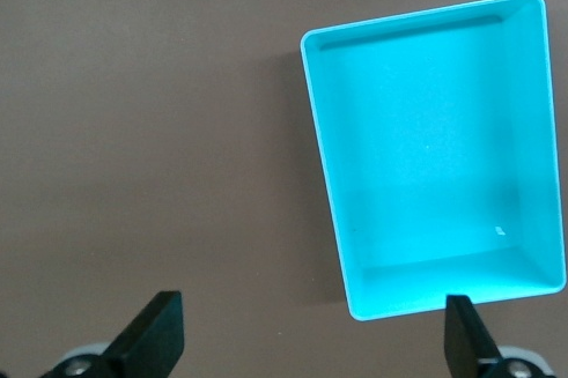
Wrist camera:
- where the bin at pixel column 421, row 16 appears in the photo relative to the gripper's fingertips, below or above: Above
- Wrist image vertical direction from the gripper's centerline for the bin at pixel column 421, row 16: Up
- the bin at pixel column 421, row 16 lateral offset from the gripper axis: 8.7 cm to the right
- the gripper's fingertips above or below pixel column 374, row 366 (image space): Above
